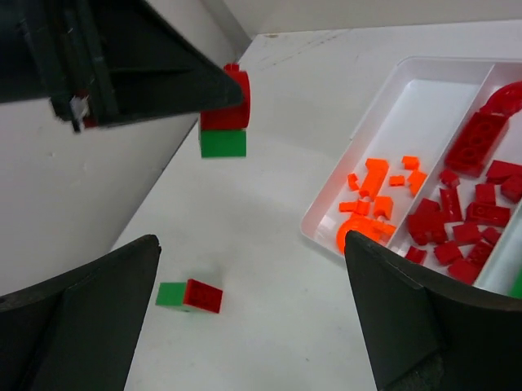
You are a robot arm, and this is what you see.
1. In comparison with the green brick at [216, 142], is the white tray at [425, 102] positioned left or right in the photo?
Right
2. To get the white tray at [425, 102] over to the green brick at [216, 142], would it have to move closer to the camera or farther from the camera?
Closer
